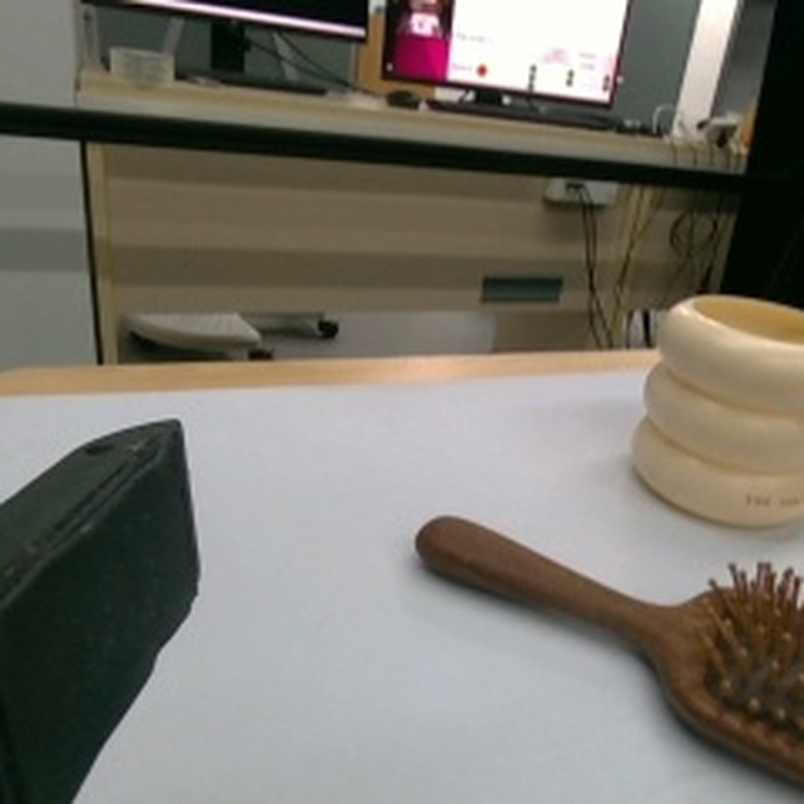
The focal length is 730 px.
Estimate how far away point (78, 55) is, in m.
1.167
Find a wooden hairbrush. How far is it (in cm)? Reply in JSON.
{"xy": [802, 678], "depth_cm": 23.2}
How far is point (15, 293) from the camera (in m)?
1.272
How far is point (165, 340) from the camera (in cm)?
192.3
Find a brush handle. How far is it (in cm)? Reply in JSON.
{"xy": [470, 554], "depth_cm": 29.7}
